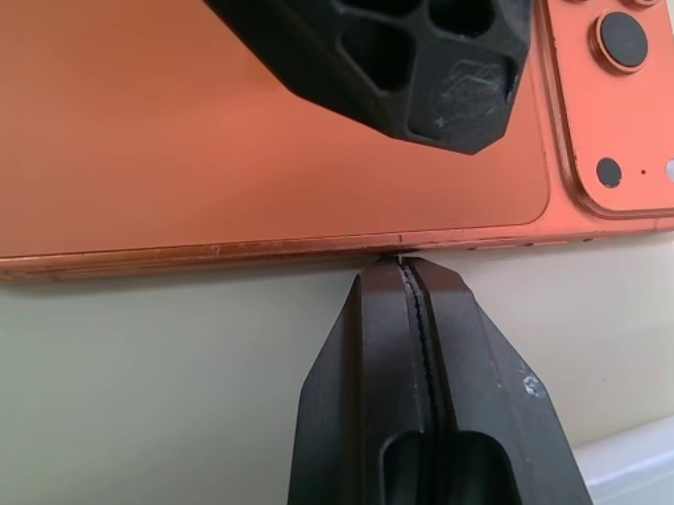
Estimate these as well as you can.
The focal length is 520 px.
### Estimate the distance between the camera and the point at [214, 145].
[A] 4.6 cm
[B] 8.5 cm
B

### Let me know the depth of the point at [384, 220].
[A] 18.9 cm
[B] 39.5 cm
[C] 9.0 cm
C

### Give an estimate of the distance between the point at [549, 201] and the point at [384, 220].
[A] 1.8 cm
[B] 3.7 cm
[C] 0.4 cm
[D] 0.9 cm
B

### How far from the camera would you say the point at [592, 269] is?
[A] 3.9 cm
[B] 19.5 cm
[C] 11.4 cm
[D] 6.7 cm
C

